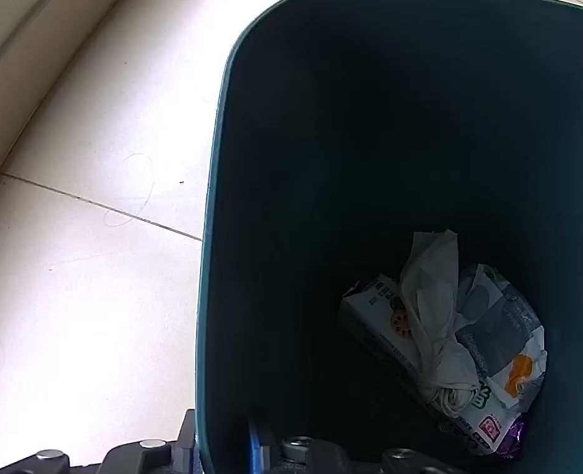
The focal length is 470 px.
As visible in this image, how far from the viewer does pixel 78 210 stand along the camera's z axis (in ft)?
1.65

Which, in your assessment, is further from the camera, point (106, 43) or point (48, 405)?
point (106, 43)

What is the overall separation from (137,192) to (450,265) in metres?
0.34

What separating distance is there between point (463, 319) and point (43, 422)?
419 mm

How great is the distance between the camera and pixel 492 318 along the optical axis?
33.4cm

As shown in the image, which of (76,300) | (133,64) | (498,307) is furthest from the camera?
(133,64)

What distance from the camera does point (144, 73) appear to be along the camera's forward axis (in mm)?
579

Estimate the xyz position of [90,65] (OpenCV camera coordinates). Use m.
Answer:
(-0.280, -0.260, 0.602)

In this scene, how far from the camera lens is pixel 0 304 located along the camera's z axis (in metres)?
0.47

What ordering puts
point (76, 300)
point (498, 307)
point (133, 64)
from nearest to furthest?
point (498, 307) < point (76, 300) < point (133, 64)

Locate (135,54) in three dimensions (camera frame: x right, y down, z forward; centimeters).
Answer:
(-21.0, -26.6, 59.8)

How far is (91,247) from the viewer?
1.582 ft

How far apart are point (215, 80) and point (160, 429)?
0.41 metres

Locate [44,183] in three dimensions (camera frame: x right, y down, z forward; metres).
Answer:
(-0.306, -0.078, 0.526)

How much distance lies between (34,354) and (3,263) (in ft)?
0.43

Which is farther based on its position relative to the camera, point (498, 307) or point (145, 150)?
point (145, 150)

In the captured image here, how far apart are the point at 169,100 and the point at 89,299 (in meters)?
0.27

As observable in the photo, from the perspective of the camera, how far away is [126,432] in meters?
0.40

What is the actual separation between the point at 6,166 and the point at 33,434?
36.4 centimetres

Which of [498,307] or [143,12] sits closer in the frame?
[498,307]

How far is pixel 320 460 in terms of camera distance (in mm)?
94

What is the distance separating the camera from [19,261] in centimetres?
48.6

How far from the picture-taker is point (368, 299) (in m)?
0.36
